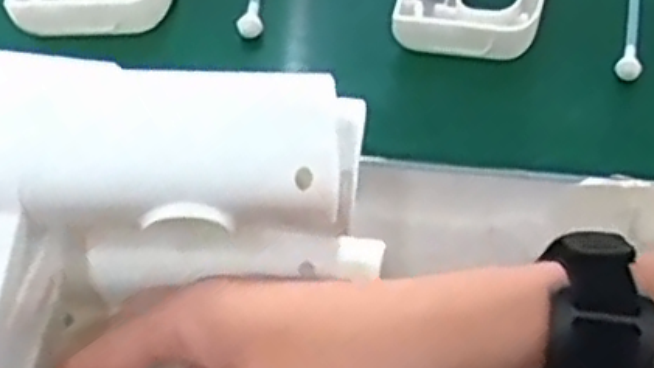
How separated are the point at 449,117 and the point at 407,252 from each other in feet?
0.436

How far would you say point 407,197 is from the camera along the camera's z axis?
475 mm

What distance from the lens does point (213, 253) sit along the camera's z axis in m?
0.369

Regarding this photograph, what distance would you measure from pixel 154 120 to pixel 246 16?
243 millimetres

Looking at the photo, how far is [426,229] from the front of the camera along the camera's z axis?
0.467 meters

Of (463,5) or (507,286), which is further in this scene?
(463,5)

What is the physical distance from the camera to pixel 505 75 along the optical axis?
21.70 inches

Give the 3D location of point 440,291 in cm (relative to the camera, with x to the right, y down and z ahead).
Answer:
(3.7, 3.4, 29.6)

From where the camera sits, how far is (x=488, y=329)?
0.933 feet

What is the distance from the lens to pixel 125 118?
0.330 m

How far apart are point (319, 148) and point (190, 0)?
281 mm

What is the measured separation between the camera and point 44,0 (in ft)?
1.815

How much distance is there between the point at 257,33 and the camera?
1.842 ft

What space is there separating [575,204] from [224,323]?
0.799ft

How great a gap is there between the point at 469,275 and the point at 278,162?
0.080 m

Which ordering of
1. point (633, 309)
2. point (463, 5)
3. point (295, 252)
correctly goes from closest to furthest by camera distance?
point (633, 309) → point (295, 252) → point (463, 5)

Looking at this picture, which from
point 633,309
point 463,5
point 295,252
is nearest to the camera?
point 633,309

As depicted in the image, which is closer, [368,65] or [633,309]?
[633,309]

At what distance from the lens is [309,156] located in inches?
13.06

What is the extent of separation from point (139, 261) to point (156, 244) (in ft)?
0.033

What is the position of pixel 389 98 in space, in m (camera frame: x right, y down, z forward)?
(0.039, -0.053, 0.575)

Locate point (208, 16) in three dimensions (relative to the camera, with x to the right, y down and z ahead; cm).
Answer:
(-7.0, -10.2, 57.2)

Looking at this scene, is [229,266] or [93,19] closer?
[229,266]
